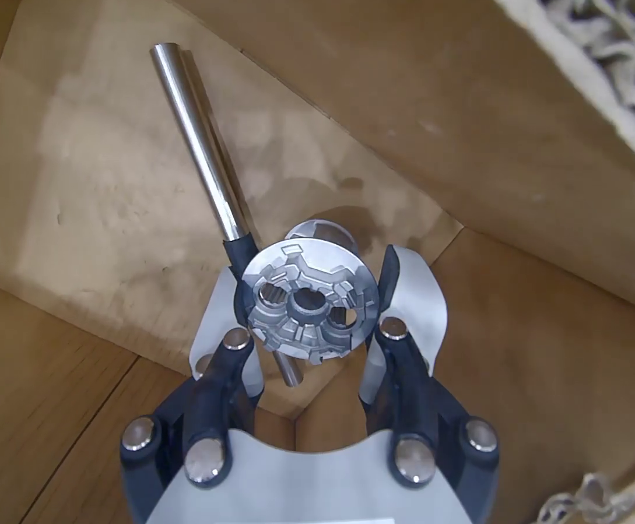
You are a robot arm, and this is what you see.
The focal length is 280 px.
Give an estimate of the distance between the surface at (344, 196) and the silver toothed metal disc at (311, 309). Round it. Answer in a sentence.
The distance is about 9 centimeters.
What's the range from the camera to the silver toothed metal disc at (311, 309)? Round it. Tell me briefly.
Roughly 12 centimeters from the viewpoint.
Any idea how far the surface at (297, 283) is from the surface at (100, 405)? Round it. Tell me briefly.
About 17 centimeters, straight-line.
When you look at this picture and think about how far things are from the camera, which would you say is nearer, the surface at (297, 283) or the surface at (118, 120)? Answer in a sentence.
The surface at (297, 283) is closest.
How far off is the surface at (206, 288) from the surface at (118, 120)? Round it. Tell me briefly.
Roughly 12 centimeters.
Checking: how far is the surface at (100, 405) from my camera right now? Round it. Tell me briefly.
About 18 centimeters from the camera.
